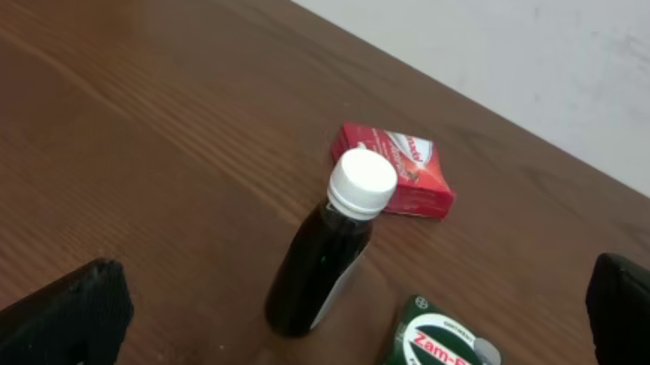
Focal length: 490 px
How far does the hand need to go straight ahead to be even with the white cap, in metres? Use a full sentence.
In the gripper's forward direction, the gap from the tips to the white cap measures 0.110 meters.
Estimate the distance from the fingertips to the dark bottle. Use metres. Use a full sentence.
The dark bottle lies roughly 0.136 meters from the fingertips.
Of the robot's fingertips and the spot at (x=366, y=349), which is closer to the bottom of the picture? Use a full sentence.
The spot at (x=366, y=349) is nearer the bottom of the picture than the robot's fingertips.
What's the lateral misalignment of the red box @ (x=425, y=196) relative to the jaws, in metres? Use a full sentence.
Relative to the jaws, the side-to-side position of the red box @ (x=425, y=196) is 0.060 meters right.
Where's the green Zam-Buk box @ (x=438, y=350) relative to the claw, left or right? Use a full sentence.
Horizontally, the green Zam-Buk box @ (x=438, y=350) is offset from the gripper to the right.
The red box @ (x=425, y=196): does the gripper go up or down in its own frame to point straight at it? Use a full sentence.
In the gripper's frame, pointing straight at the red box @ (x=425, y=196) requires the gripper to move down.
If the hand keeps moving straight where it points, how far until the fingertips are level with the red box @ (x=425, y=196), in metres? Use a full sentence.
The red box @ (x=425, y=196) lies ahead of the gripper tips, along the gripper axis, by 0.237 meters.
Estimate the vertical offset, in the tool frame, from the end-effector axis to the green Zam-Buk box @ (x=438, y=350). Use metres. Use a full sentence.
In the eye-in-hand camera, the up/down gap between the gripper's aim and the green Zam-Buk box @ (x=438, y=350) is 0.161 meters down.
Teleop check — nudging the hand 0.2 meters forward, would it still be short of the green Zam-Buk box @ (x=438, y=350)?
No.
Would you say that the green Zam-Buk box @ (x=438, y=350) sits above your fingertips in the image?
No.
